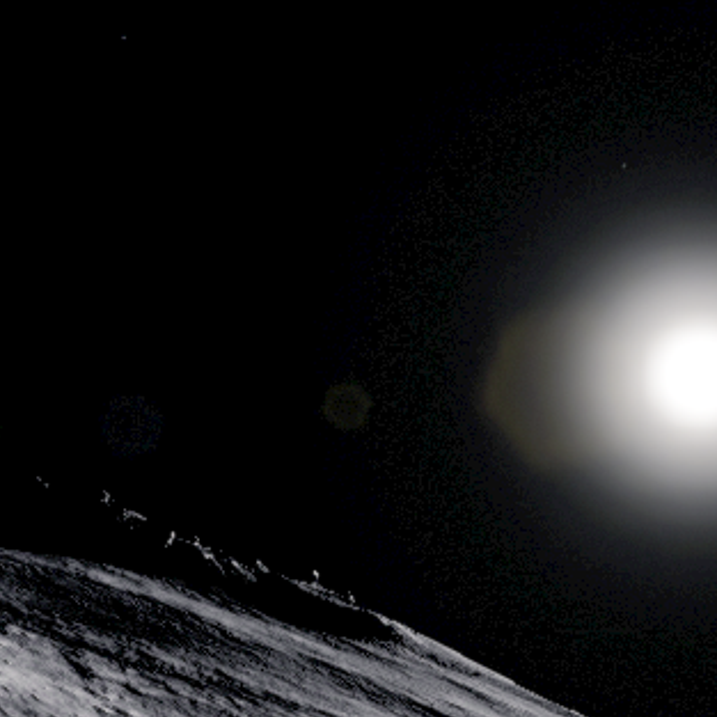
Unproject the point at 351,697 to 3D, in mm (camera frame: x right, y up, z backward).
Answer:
(-552, -17317, -35825)

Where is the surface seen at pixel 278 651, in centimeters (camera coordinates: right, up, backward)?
(-497, -1771, -4188)

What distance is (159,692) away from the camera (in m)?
22.5

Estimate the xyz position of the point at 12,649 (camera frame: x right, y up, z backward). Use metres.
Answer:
(-11.43, -9.72, -21.99)

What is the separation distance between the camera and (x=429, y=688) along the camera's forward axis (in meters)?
51.1

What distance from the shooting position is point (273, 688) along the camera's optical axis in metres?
31.3

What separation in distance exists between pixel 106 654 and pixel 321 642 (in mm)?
31613

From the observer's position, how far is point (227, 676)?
99.8ft

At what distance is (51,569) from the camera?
44.1m

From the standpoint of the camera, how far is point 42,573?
40.9 metres

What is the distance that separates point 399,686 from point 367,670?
9.69 feet

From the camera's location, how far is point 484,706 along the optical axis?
53.1m

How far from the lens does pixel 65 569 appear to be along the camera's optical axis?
46.2 metres

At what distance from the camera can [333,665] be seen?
4476 centimetres
